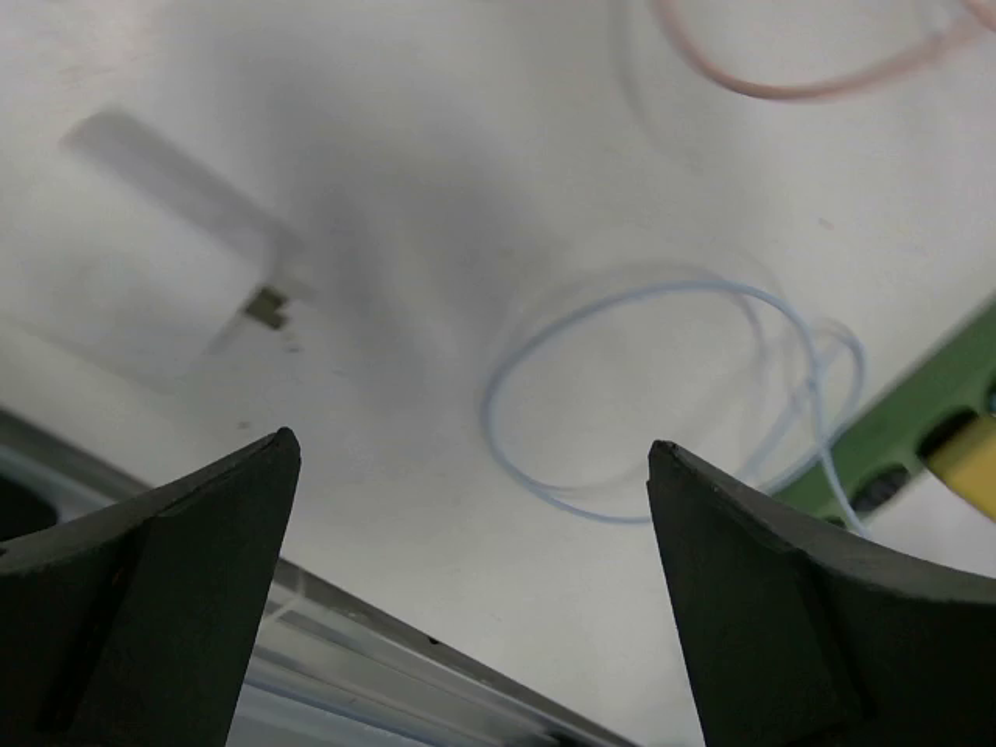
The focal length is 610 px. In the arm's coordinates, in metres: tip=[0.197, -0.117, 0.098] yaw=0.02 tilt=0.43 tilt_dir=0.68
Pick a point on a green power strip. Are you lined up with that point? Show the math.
Green power strip: pixel (945, 392)
Going straight down, the gripper lands at: (393, 282)
Gap right in the image ≈ 0.282 m
Gap up in the image ≈ -0.094 m
Image right, in the arm's axes = (cos(yaw), sin(yaw)) = (cos(0.02), sin(0.02)) = (1.000, 0.020)
Image up, in the arm's axes = (-sin(yaw), cos(yaw)) = (-0.020, 1.000)
Move = gap right × image right + gap up × image up = 0.282 × (1.000, 0.020) + (-0.094) × (-0.020, 1.000) = (0.284, -0.088) m
Goal = tip + move = (0.197, -0.117) + (0.284, -0.088) = (0.481, -0.205) m
Length of the move = √(0.284² + (-0.088)²) = 0.297 m
Lined up (within 0.02 m)? 0.297 ≥ 0.02, so no
